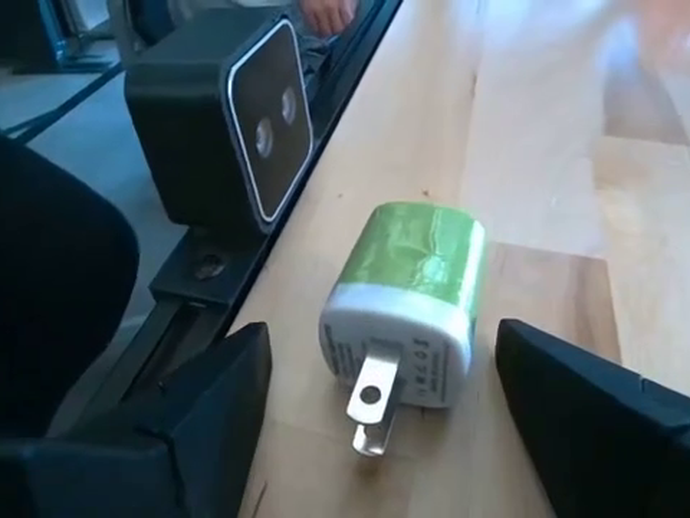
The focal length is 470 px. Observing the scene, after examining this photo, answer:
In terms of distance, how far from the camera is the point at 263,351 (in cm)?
9.9

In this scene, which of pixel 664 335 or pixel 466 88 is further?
pixel 466 88

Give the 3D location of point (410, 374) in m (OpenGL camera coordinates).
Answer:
(0.013, -0.022, -0.091)

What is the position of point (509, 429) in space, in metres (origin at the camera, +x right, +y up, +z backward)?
(0.035, -0.036, -0.097)

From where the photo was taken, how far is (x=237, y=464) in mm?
84

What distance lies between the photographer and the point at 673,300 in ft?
0.40

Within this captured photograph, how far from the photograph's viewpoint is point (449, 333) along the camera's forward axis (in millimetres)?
82

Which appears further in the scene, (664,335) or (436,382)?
(664,335)

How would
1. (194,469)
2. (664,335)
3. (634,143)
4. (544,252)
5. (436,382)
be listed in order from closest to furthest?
(194,469)
(436,382)
(664,335)
(544,252)
(634,143)

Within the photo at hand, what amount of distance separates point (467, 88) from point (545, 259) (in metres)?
0.10

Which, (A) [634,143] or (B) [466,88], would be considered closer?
(A) [634,143]

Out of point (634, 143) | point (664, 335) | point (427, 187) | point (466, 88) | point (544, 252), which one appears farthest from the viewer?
point (466, 88)

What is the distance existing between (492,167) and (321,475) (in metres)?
0.12

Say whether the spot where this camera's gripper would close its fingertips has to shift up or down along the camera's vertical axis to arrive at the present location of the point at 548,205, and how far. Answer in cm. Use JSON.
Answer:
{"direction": "up", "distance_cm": 3.6}

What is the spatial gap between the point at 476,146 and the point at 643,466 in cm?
13.3

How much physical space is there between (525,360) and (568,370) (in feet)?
0.04

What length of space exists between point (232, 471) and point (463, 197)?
10.8cm

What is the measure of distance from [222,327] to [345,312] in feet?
0.15

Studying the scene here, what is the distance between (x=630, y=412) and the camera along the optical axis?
6.5 centimetres

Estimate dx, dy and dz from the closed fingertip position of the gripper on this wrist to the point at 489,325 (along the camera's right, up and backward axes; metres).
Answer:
(0.024, 0.002, -0.007)

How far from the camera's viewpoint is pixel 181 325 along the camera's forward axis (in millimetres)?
120

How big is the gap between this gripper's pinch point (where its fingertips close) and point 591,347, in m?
0.05

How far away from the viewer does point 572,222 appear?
14.4 cm

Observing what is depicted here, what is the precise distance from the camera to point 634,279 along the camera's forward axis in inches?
5.00

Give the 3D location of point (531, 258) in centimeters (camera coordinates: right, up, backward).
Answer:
(5.3, 0.0, -13.2)

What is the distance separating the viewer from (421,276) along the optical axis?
89 mm

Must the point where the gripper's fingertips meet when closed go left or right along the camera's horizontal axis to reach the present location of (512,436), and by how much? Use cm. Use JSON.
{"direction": "right", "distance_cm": 2.3}
